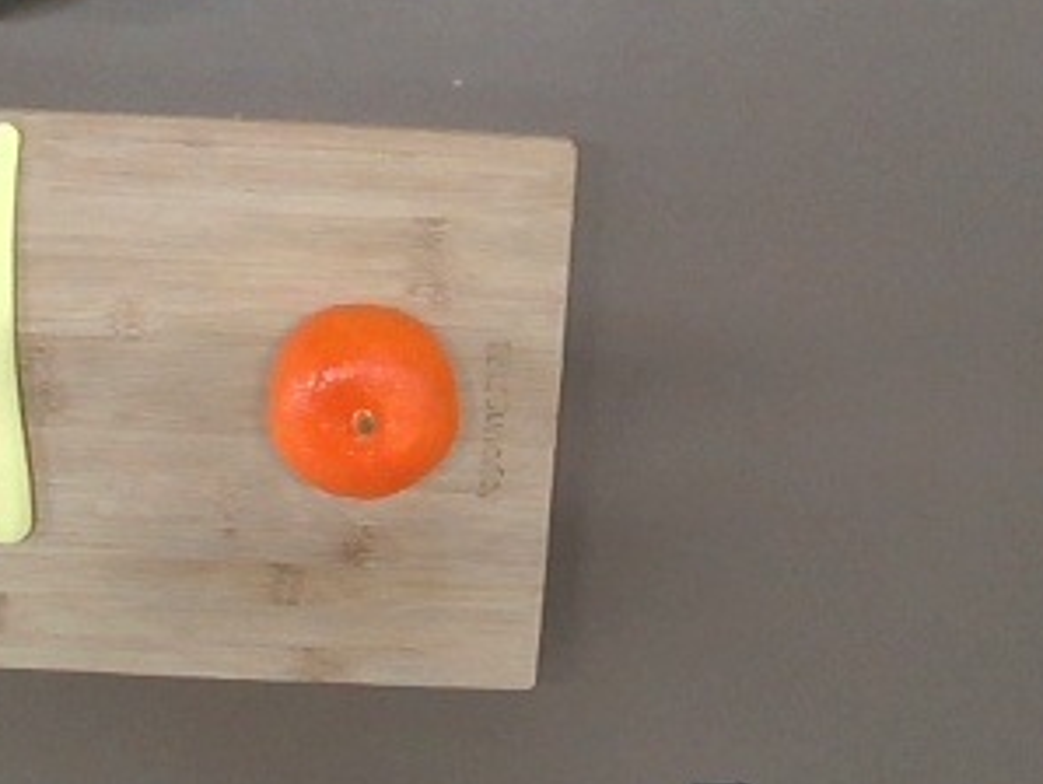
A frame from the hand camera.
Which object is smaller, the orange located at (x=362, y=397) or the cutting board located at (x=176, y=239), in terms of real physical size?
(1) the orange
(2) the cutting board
1
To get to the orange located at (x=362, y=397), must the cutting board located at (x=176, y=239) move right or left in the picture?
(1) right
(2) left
1
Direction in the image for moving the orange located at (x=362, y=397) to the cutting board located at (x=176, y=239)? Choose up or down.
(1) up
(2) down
1
